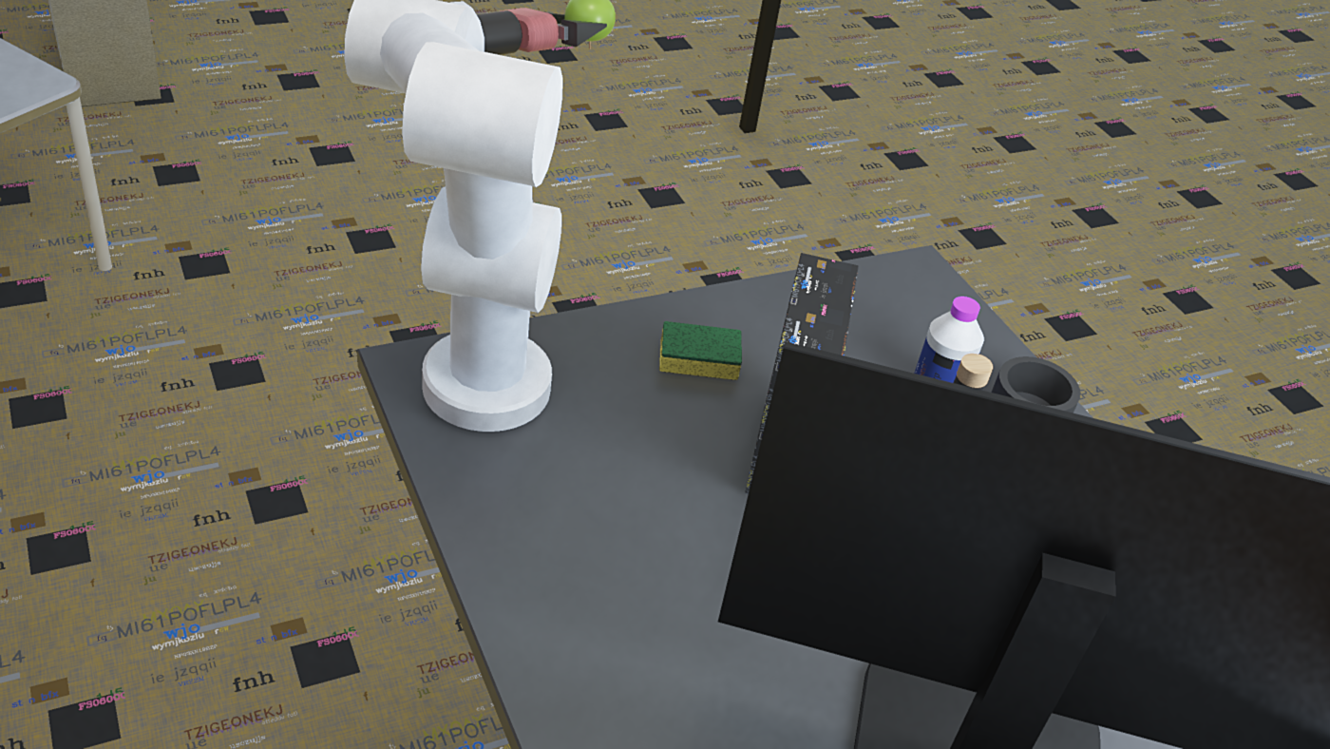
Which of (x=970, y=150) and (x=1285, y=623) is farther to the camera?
(x=970, y=150)

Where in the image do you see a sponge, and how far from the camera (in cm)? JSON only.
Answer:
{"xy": [700, 351], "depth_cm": 151.8}

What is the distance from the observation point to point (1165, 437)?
912mm

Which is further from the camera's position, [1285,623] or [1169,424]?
[1169,424]

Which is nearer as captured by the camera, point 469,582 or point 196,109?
point 469,582

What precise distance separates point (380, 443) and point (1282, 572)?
1975 millimetres

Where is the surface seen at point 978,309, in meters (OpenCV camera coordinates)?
(0.349, -0.073, 1.466)

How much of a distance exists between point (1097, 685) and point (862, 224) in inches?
97.19

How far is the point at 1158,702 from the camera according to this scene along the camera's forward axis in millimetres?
1074

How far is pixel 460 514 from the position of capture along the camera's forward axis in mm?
1325

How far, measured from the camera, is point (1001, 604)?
104.5cm

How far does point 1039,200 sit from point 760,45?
89.0 centimetres

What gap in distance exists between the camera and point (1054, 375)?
1548 millimetres

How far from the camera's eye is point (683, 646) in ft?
4.058

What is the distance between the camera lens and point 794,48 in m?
4.160

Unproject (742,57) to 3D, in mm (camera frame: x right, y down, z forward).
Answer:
(240, -981, 4069)

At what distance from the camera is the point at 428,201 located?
10.793 feet

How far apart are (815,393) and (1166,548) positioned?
0.934 feet
